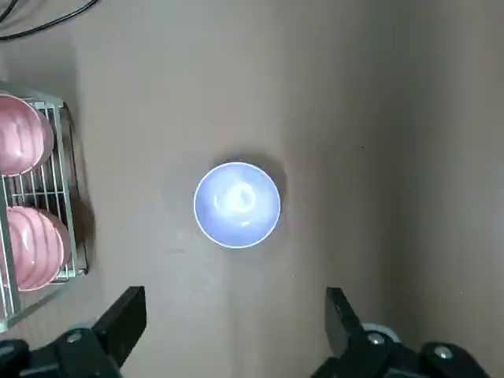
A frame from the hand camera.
hand lined up w/ the bowl at (237, 197) to within 0.012m? Reply YES or NO.
Answer:
NO.
